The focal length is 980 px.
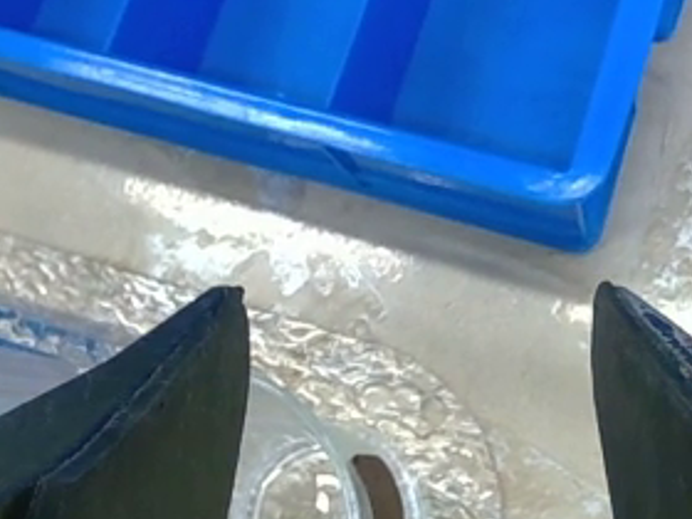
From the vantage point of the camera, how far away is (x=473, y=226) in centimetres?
34.4

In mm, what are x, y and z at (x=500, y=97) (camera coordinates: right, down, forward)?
(56, -59, 347)

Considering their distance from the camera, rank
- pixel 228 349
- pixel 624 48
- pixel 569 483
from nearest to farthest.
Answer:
pixel 228 349, pixel 624 48, pixel 569 483

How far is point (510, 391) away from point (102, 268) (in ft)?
0.536

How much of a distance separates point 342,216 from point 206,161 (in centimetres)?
6.0

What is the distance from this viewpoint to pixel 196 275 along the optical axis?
0.371 meters

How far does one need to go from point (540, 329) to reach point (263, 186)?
0.385 ft

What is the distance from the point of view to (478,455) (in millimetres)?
327

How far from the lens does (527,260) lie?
1.103 feet

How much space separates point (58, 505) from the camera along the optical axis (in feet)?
0.251

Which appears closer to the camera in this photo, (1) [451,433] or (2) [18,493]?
(2) [18,493]

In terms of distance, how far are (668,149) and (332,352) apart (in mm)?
138

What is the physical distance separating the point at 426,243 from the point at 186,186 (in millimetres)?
98

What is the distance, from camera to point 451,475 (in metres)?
0.328

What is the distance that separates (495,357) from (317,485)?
0.075 metres

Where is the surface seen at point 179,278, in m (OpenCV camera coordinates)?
(-0.062, 0.007, 0.373)

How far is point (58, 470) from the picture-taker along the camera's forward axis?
0.081 m

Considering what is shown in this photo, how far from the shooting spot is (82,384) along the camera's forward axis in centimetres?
10.5

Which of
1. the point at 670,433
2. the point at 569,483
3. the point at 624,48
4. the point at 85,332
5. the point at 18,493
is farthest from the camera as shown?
the point at 85,332

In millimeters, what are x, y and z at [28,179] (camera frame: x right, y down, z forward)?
(-127, -33, 401)

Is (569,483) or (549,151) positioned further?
(549,151)

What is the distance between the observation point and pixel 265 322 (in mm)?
359

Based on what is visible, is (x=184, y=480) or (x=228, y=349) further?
(x=228, y=349)
